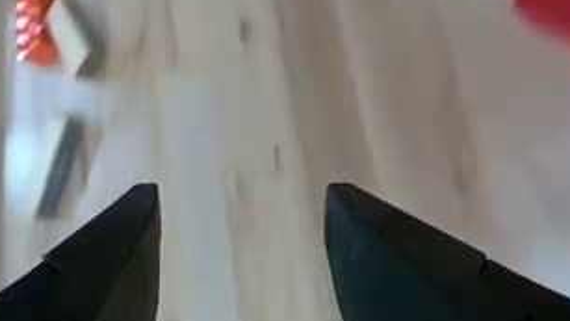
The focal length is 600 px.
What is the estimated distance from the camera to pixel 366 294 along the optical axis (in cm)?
9.2

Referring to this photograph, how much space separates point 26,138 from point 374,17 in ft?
1.014

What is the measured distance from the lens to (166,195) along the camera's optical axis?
35.0 cm

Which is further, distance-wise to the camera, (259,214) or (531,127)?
(259,214)

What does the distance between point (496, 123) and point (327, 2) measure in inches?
4.04

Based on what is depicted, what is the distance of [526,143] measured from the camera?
0.775 feet

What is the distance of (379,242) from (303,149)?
209mm

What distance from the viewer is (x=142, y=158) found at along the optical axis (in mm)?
368

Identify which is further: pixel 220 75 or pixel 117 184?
pixel 117 184

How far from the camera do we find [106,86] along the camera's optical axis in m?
0.402

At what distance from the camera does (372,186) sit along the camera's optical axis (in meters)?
0.271

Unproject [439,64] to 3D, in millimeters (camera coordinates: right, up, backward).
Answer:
(62, 41, -260)

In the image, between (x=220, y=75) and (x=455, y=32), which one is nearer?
(x=455, y=32)

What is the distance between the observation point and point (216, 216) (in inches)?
12.70

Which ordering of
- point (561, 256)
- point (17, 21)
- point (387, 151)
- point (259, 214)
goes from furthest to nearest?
point (17, 21)
point (259, 214)
point (387, 151)
point (561, 256)

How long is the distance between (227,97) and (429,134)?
4.64 inches

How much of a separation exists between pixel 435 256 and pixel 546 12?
15.5cm

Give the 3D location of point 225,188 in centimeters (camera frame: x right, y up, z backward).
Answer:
(-3.3, -1.5, -32.2)

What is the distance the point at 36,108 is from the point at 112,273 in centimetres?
43.2

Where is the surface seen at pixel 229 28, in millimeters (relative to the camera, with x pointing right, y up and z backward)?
(-32, 75, -337)

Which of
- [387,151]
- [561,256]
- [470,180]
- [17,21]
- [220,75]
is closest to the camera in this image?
[561,256]

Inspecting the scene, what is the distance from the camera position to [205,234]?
1.071 ft

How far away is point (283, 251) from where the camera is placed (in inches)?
11.55
